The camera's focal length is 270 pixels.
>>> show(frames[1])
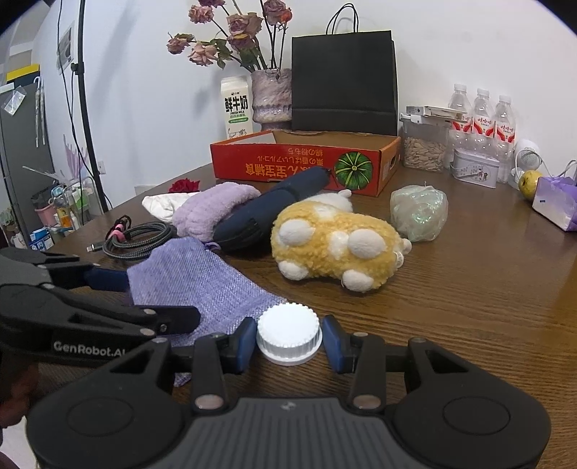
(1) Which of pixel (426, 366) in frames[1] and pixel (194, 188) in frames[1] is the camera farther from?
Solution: pixel (194, 188) in frames[1]
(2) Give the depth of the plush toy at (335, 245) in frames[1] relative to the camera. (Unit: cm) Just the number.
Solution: 18.4
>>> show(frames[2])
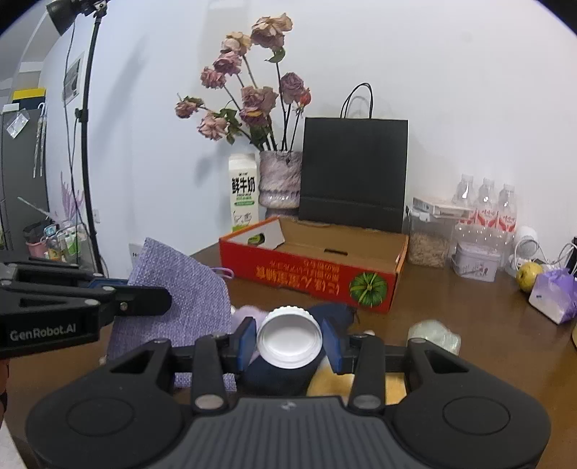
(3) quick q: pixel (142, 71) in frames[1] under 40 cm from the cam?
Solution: no
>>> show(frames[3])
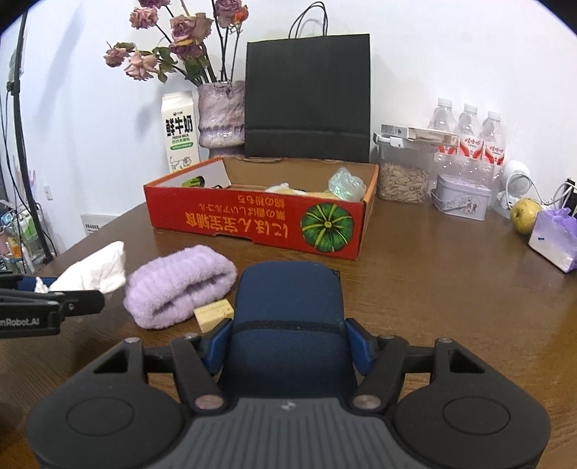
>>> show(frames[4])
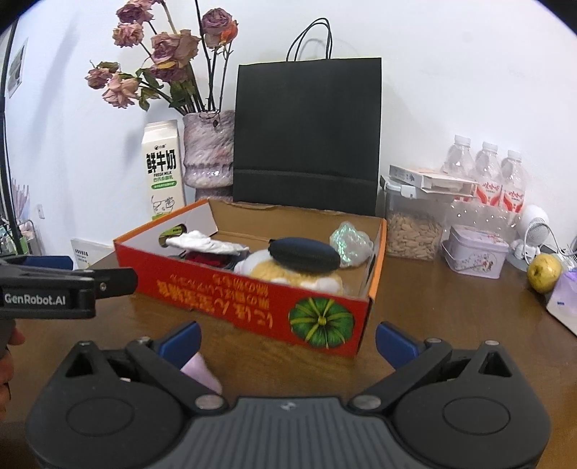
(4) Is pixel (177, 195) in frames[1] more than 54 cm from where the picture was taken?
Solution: no
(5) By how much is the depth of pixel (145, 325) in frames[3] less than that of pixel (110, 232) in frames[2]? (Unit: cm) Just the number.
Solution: 106.7
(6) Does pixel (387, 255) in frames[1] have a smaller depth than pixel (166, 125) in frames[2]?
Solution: yes
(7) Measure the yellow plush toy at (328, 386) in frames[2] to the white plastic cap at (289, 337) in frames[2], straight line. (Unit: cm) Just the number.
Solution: 8.0
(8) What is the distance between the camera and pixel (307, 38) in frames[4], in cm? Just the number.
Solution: 40.2
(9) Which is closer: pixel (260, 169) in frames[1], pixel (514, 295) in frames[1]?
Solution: pixel (514, 295) in frames[1]
